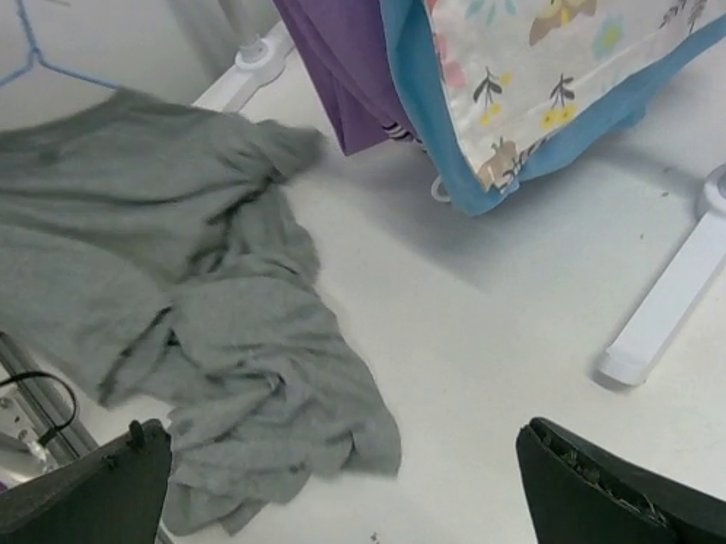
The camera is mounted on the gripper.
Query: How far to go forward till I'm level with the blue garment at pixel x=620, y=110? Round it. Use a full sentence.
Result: To be level with the blue garment at pixel x=620, y=110, the gripper must still advance 33 centimeters.
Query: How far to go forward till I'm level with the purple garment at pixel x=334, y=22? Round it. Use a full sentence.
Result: To be level with the purple garment at pixel x=334, y=22, the gripper must still advance 31 centimeters.
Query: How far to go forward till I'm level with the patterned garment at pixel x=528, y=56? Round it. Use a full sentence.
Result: To be level with the patterned garment at pixel x=528, y=56, the gripper must still advance 26 centimeters.
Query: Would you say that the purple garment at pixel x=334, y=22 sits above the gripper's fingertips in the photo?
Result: Yes.
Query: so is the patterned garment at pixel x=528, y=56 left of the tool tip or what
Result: No
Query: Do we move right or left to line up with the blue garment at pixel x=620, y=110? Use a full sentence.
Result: In the photo, the blue garment at pixel x=620, y=110 is found to the right of the gripper.
